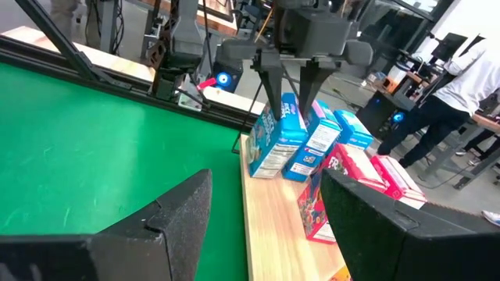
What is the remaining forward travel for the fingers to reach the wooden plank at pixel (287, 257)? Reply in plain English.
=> Ignoring sideways offset, the wooden plank at pixel (287, 257) is ahead of the fingertips along the approach axis by 0.145 meters.
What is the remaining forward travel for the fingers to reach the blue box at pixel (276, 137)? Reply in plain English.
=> Ignoring sideways offset, the blue box at pixel (276, 137) is ahead of the fingertips along the approach axis by 0.223 meters.
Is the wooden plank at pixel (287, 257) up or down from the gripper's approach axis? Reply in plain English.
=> In the gripper frame, the vertical direction toward the wooden plank at pixel (287, 257) is down.
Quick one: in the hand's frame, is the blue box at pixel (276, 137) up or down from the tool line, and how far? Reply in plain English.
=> The TCP, moving up or down in the gripper frame to center on the blue box at pixel (276, 137), needs to go 0.061 meters down.
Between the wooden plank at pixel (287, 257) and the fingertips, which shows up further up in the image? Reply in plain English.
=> The fingertips are further up in the image.
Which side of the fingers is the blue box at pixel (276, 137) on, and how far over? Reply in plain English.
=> The left-right offset of the blue box at pixel (276, 137) with respect to the end effector is 0.026 meters right.
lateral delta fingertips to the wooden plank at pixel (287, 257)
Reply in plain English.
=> The off-center distance of the wooden plank at pixel (287, 257) from the gripper centerline is 0.036 meters right.
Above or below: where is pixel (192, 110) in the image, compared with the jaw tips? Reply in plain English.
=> Pixel (192, 110) appears above the jaw tips in the image.
